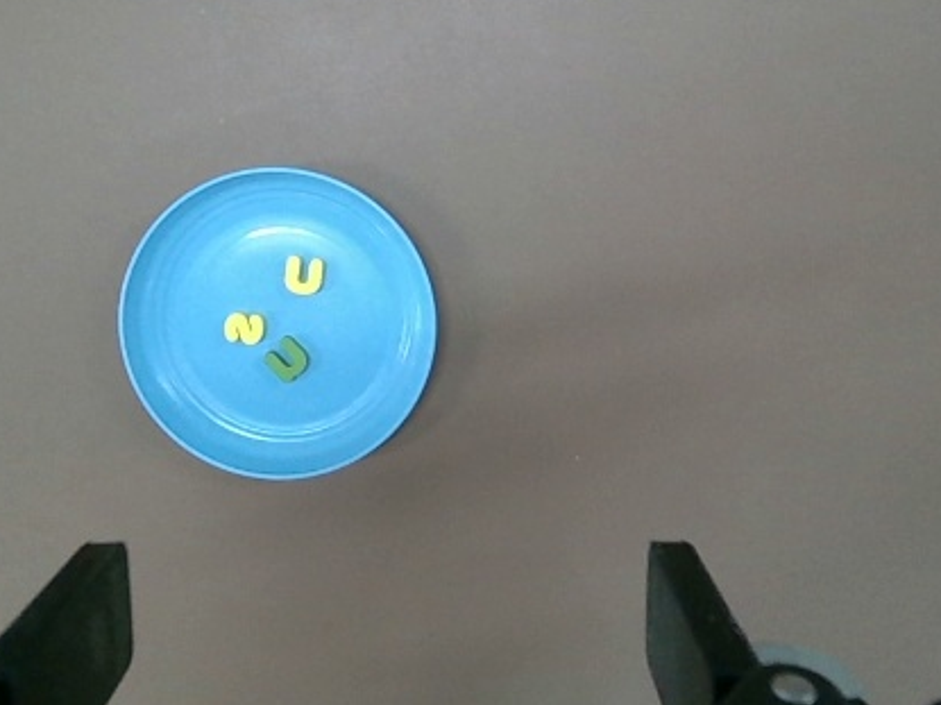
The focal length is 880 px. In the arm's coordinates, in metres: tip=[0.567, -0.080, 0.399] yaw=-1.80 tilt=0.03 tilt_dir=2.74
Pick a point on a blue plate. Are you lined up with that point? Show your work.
Blue plate: at (275, 366)
Going straight down, the gripper lands at: (434, 253)
Offset right in the image ≈ -0.103 m
Offset up in the image ≈ -0.068 m
Image right, in the arm's axes = (cos(yaw), sin(yaw)) = (cos(-1.80), sin(-1.80)) = (-0.227, -0.974)
Image up, in the arm's axes = (-sin(yaw), cos(yaw)) = (0.974, -0.227)
Move = offset right × image right + offset up × image up = -0.103 × (-0.227, -0.974) + (-0.068) × (0.974, -0.227) = (-0.043, 0.116) m
Goal = tip + move = (0.567, -0.080) + (-0.043, 0.116) = (0.524, 0.036) m
Length of the move = √((-0.043)² + 0.116²) = 0.124 m
Lined up (within 0.02 m)? 0.124 ≥ 0.02, so no
